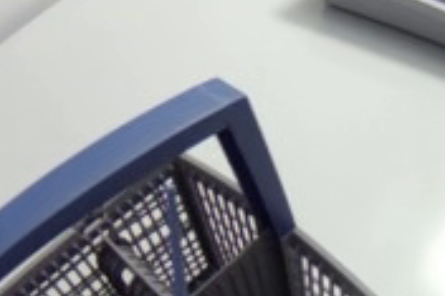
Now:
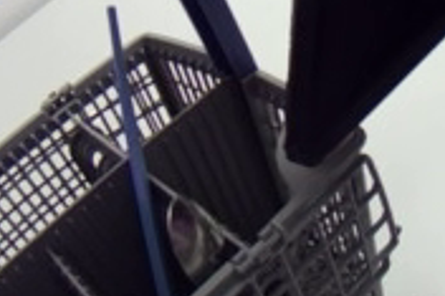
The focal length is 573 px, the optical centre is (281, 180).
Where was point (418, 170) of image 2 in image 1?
[414, 277]
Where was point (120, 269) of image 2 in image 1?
out of view
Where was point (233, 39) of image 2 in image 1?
[281, 208]
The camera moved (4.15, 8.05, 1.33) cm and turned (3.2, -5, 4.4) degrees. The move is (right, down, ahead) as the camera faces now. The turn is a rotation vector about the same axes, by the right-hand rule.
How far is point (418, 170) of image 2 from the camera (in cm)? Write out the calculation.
In image 1: (414, 277)
Lens distortion: small
With the camera's turn undone = (414, 277) rotated by (-3.2, 5, -4.4) degrees = (478, 300)
Parallax in y = 300 - 170 = 130 px
Pixels from centre = 300 - 180 = 120 px
Depth = (focal length · move down - pixels from centre · move ahead) / parallax = (573 · 8.05 - 120 · 1.33) / 130 = (4612.65 - 159.6) / 130 = 4453.05 / 130 = 34.3 cm
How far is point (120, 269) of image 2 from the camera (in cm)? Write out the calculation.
In image 1: out of view, so can't triangulate
Depth ≈ 23.9 cm
